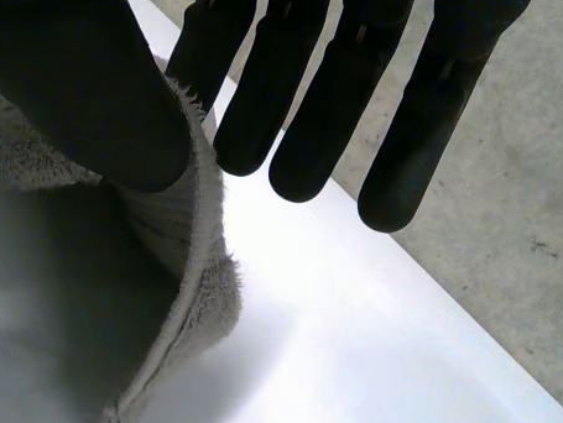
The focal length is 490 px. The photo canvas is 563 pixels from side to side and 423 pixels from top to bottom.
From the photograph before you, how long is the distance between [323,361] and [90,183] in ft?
0.499

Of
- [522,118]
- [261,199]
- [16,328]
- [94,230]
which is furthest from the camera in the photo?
[522,118]

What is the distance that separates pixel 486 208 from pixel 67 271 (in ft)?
1.640

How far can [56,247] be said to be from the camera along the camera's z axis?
18.2 cm

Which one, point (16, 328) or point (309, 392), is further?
point (309, 392)

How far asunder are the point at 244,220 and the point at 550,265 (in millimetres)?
390

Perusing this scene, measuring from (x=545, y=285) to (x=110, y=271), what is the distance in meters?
0.512

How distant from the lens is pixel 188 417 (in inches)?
6.72

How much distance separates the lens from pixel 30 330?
0.150 meters

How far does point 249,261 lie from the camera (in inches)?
11.43

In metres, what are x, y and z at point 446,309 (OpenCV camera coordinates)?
(0.170, 0.103, 0.525)

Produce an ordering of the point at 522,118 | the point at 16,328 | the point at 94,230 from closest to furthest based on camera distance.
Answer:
the point at 16,328
the point at 94,230
the point at 522,118

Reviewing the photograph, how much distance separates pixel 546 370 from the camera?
0.567 m

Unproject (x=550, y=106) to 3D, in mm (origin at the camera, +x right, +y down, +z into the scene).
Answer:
(279, -110, 537)

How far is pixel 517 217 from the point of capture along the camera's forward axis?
0.559 meters

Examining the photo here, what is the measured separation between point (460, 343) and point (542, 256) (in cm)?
16.2

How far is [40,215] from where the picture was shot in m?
0.188

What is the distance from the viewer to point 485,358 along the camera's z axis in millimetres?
495

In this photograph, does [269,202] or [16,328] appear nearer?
[16,328]

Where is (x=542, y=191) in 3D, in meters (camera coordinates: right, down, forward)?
(0.278, -0.022, 0.548)

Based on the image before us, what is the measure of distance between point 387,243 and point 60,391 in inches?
18.21

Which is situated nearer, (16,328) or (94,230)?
(16,328)

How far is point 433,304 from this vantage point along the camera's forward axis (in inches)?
19.90
